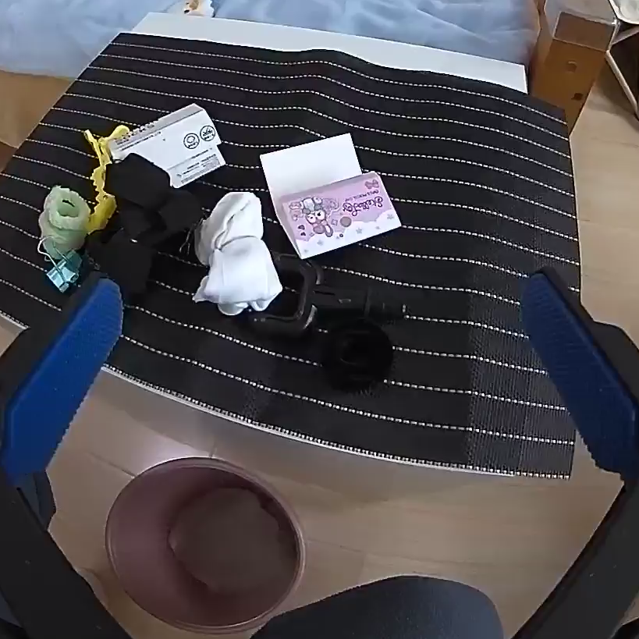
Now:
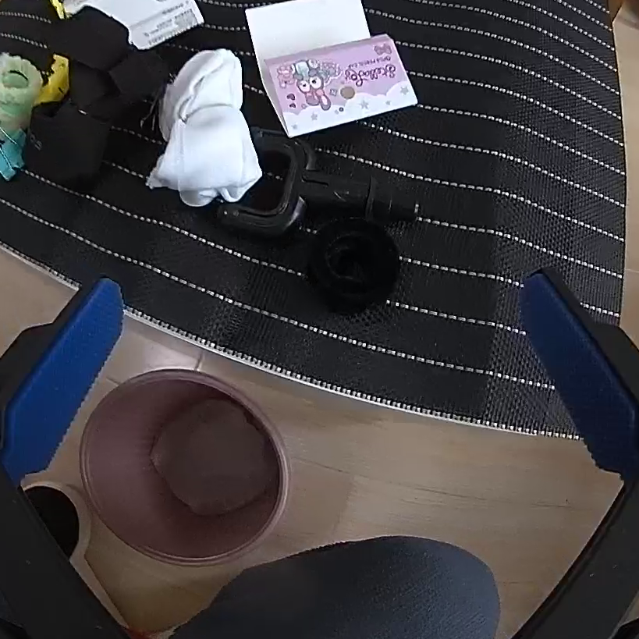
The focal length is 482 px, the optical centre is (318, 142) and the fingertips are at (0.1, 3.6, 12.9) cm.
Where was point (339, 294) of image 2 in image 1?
[347, 377]
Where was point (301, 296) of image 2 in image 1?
[317, 380]
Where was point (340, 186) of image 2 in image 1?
[343, 295]
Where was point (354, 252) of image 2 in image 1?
[357, 344]
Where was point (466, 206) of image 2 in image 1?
[444, 304]
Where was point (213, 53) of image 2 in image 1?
[239, 194]
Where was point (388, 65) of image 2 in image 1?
[377, 197]
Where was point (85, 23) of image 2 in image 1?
[133, 168]
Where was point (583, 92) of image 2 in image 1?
[542, 200]
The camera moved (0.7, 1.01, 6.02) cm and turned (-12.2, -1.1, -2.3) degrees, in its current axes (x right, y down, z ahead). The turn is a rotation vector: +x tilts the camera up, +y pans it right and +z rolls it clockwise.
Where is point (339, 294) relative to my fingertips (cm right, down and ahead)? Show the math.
Match in image 1: (347, 377)
Lens distortion: too large to triangulate
Depth ≈ 17.7 cm
Right of the camera ≈ 0.8 cm
Down from the camera ≈ 5.8 cm
From the fingertips = (right, down, depth) - fingertips = (0.8, 5.8, 17.7) - (0.1, 3.6, 12.9) = (0.7, 2.2, 4.8) cm
Would closing now pinch that exact spot? no
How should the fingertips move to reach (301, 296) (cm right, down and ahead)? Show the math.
Match in image 1: (317, 380)
Lens distortion: too large to triangulate
Depth ≈ 18.9 cm
Right of the camera ≈ -0.7 cm
Down from the camera ≈ 6.3 cm
From the fingertips = (right, down, depth) - fingertips = (-0.7, 6.3, 18.9) - (0.1, 3.6, 12.9) = (-0.8, 2.7, 6.0) cm
Would closing now pinch that exact spot? no
